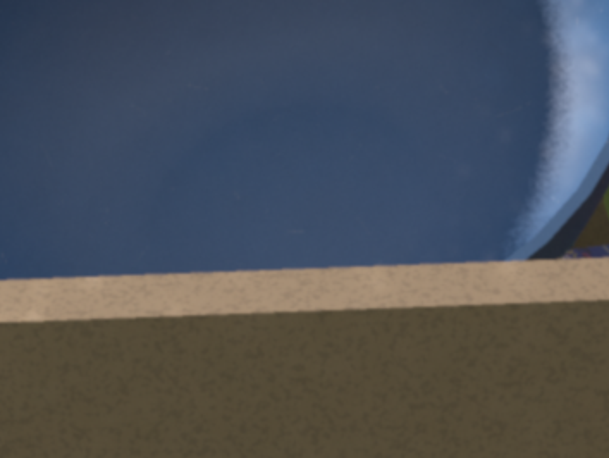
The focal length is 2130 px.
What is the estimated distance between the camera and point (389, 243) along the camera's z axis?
488mm

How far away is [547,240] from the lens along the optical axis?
0.422 meters

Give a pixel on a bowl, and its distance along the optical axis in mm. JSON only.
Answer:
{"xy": [270, 71], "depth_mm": 532}

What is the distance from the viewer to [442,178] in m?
0.498

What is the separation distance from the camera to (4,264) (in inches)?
19.13

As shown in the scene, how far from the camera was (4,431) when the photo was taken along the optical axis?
32.6 centimetres

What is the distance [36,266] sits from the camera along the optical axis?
49.1 centimetres
